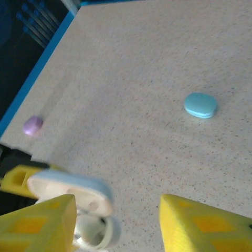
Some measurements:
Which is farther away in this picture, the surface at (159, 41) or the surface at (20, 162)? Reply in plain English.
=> Probably the surface at (159, 41).
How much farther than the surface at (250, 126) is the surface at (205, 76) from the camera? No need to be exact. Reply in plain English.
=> The surface at (205, 76) sits 73 millimeters further back.
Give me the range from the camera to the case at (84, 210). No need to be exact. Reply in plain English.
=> Maybe 119 millimeters.
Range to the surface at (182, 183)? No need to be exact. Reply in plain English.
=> 366 millimeters.
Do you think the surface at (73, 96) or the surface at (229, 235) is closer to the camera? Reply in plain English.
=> The surface at (229, 235) sits closer.
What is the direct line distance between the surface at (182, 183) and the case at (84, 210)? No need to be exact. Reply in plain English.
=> My estimate is 281 millimeters.
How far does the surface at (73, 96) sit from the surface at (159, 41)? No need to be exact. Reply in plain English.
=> Looks like 273 millimeters.
